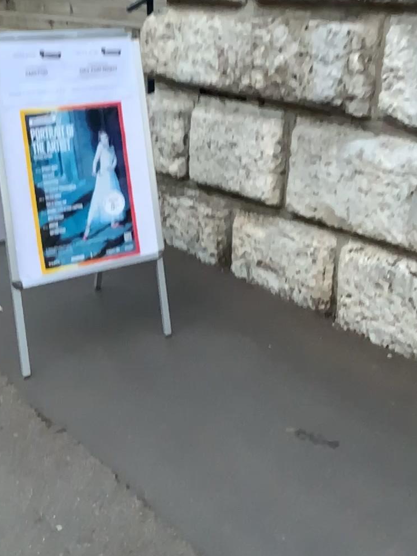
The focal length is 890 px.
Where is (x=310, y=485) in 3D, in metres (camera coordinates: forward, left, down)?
(2.61, -0.29, 0.58)

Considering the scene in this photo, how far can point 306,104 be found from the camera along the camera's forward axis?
3643 mm

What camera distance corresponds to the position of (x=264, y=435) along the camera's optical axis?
9.37ft

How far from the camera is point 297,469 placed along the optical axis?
2688mm

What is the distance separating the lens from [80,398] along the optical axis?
303cm

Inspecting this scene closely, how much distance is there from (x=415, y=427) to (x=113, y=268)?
1331mm

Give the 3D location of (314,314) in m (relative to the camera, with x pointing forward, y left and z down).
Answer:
(3.77, -0.44, 0.15)

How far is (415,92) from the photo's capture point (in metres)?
3.19

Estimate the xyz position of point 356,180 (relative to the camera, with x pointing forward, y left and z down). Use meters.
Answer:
(3.47, -0.58, -0.38)

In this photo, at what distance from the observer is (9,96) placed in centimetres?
305

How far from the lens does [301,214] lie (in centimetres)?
375

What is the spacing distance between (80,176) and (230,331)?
872mm

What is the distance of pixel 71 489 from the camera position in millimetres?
2559

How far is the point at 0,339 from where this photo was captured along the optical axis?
3.46m
